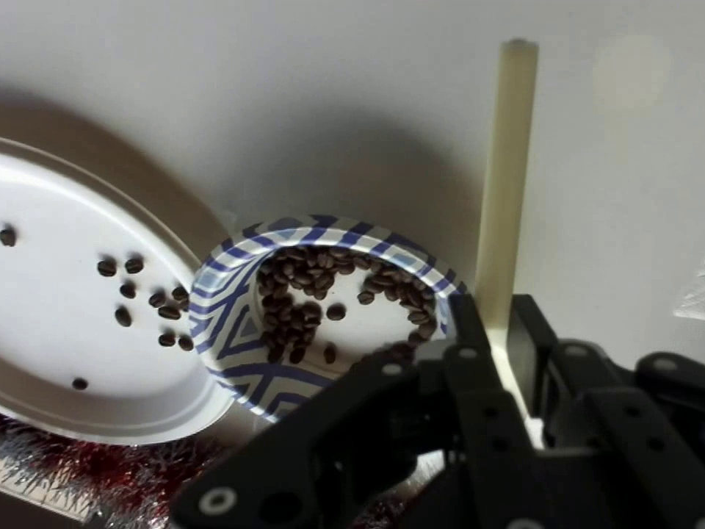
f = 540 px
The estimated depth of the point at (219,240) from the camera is 29.0 cm.
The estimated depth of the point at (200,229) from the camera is 28.7 cm.
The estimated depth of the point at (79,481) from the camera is 39.1 cm.
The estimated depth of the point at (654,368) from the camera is 11.4 cm.
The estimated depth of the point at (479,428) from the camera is 9.1 cm.
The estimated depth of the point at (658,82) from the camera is 20.0 cm.
